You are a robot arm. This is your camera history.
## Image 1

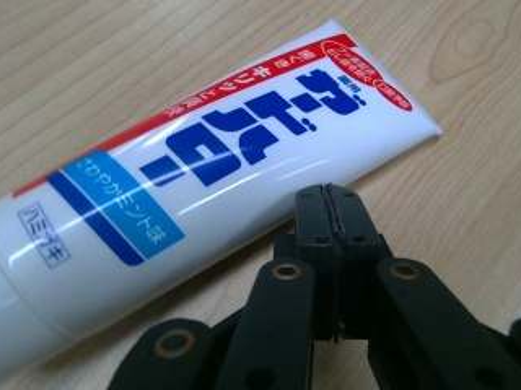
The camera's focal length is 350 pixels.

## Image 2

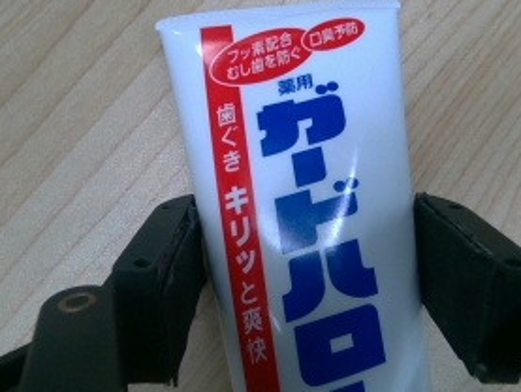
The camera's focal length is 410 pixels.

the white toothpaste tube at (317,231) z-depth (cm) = 7.8
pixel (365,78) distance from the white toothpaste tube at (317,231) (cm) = 3.5
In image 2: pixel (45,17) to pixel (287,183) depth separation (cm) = 2.9
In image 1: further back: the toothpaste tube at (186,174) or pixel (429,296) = toothpaste tube at (186,174)
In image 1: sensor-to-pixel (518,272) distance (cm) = 11.0
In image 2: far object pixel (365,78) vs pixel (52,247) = pixel (52,247)
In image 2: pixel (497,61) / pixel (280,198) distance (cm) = 7.9
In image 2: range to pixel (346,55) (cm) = 9.4
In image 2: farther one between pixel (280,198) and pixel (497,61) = pixel (497,61)
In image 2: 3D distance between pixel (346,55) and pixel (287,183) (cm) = 3.6
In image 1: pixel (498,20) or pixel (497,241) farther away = pixel (498,20)
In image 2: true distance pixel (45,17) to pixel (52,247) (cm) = 6.1
